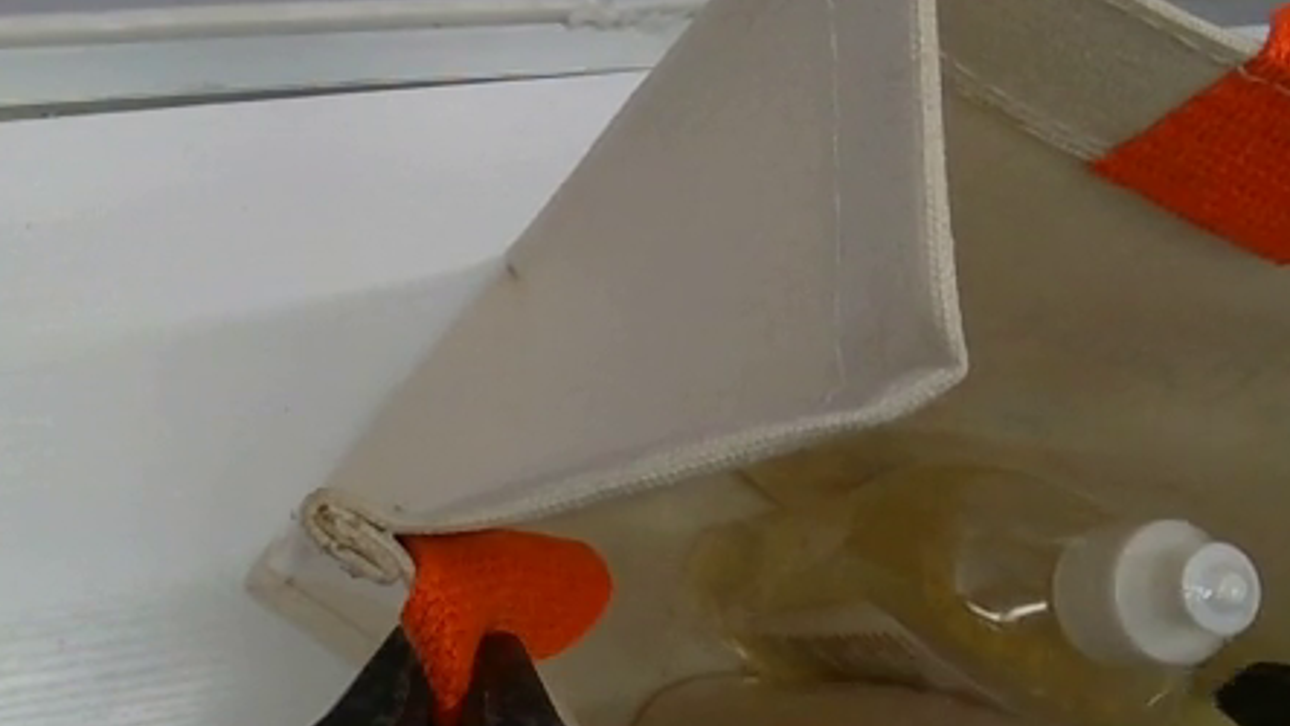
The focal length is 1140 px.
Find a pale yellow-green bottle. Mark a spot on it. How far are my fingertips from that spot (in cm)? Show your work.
Where the fingertips would meet: pixel (454, 648), depth ≈ 14.9 cm
Pale yellow-green bottle: pixel (951, 579), depth ≈ 25.5 cm
Ahead = object depth - fingertip depth = 25.5 - 14.9 = 10.6 cm
Right of the fingertips ≈ 10.8 cm
Down from the fingertips ≈ -0.4 cm
Distance = √(ahead² + right² + down²) = √(10.6² + 10.8² + (-0.4)²) = 15.1 cm
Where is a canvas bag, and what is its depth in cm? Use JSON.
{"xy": [733, 277], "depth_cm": 17.0}
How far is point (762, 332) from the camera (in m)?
0.159
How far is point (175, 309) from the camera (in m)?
0.362
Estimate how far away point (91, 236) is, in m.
0.359
